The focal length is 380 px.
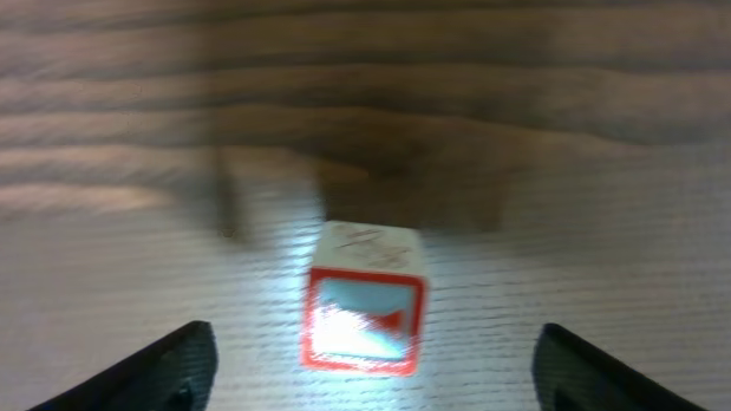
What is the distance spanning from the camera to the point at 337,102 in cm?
10.8

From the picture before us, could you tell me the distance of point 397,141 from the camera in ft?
0.363

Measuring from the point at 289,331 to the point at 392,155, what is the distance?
0.069m

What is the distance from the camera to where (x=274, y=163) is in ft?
0.373

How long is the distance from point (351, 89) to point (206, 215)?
0.059 m

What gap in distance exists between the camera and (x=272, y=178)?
11.5cm

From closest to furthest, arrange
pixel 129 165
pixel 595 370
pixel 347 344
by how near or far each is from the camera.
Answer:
1. pixel 595 370
2. pixel 347 344
3. pixel 129 165

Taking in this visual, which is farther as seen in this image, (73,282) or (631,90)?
(73,282)

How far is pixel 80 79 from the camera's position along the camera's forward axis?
10.9 cm

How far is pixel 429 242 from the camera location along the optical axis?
12.0cm

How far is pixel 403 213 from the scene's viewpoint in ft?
0.384

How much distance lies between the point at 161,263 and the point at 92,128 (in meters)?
0.046

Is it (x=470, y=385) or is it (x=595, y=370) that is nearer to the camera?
(x=595, y=370)

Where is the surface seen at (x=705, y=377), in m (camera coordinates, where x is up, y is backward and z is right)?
(-0.060, -0.131, 0.119)

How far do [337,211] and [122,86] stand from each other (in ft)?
0.231

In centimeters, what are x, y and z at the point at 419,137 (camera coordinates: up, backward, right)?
(1.9, -11.0, 1.6)

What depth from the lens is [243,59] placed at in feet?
0.346

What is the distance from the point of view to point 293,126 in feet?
0.362

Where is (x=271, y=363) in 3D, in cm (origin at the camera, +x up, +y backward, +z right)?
(-5.6, -13.5, -3.3)

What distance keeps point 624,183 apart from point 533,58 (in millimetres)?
47

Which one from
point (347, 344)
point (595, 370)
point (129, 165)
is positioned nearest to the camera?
point (595, 370)

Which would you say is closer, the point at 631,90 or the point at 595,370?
the point at 595,370

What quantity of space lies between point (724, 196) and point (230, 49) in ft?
0.491
